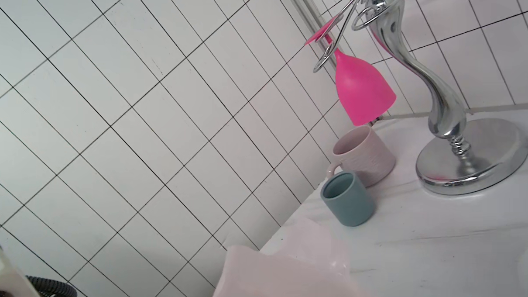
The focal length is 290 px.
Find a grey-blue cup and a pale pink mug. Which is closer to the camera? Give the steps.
Grey-blue cup: pixel (344, 195), depth ≈ 51.5 cm
Pale pink mug: pixel (362, 153), depth ≈ 57.1 cm
Comparison: 51.5 < 57.1
Closer: grey-blue cup
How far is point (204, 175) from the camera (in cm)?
70.0
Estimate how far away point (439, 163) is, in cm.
48.6
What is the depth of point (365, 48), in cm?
70.5
